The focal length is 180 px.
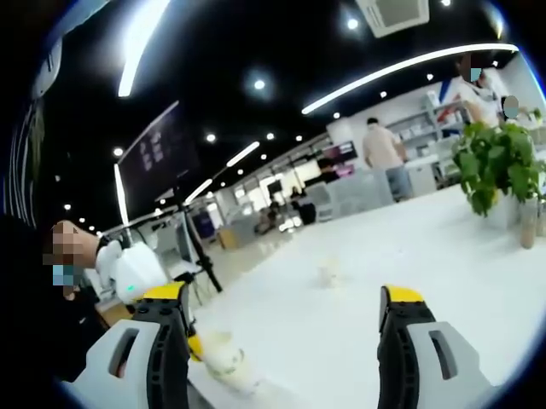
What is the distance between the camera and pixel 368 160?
7.595 feet

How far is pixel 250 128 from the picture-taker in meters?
3.934

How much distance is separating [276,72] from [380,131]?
190.0 cm

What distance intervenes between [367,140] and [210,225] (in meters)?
4.795

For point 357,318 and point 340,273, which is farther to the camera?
point 340,273

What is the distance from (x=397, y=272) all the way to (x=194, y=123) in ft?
12.078

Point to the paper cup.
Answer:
(225, 360)

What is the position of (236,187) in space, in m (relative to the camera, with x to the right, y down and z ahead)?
(-1.422, -0.634, 5.522)

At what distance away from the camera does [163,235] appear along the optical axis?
5.028 metres

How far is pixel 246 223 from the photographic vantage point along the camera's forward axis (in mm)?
5273

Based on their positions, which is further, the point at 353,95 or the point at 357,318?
the point at 353,95

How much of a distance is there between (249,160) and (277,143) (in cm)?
102.4

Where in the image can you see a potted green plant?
[499, 162]

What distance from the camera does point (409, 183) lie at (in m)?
2.053

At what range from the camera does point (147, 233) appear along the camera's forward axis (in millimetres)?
4891

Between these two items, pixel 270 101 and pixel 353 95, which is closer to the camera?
pixel 270 101

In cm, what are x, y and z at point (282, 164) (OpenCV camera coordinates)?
(1.7, -132.1, 553.8)

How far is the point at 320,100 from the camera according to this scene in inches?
123.62

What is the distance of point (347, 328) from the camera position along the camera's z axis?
29.5cm
